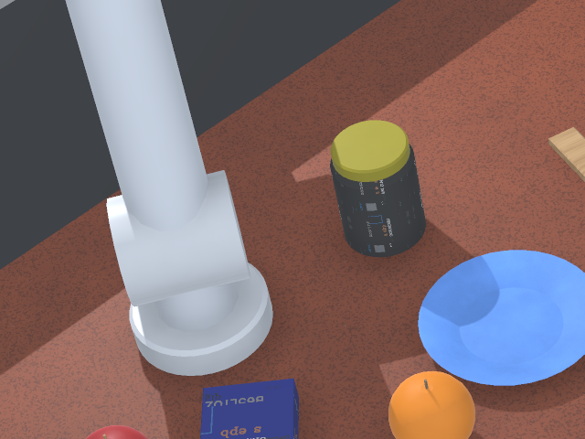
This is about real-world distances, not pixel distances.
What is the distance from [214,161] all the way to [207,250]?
1.023ft

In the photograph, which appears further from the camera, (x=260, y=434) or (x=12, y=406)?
(x=12, y=406)

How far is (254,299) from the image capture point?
1.822 m

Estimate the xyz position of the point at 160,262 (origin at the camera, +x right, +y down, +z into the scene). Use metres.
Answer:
(-0.118, 0.038, 1.729)

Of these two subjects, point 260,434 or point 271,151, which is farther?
point 271,151

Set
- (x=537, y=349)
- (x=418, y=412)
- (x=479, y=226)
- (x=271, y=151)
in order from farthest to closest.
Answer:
(x=271, y=151)
(x=479, y=226)
(x=537, y=349)
(x=418, y=412)

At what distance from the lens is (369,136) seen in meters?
1.837

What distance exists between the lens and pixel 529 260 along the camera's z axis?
71.91 inches

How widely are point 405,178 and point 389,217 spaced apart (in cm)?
4.2

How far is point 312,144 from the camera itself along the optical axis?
2022mm

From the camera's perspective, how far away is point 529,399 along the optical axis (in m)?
1.723

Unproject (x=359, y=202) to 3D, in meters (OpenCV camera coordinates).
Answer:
(0.063, -0.016, 1.829)

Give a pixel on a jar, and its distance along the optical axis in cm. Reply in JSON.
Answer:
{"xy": [377, 188], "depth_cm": 181.3}

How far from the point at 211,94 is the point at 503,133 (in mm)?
337

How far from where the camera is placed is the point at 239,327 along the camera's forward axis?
1799 millimetres

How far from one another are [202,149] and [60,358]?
306 mm

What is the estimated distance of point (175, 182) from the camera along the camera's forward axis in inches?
67.17

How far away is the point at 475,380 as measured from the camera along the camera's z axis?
5.668ft
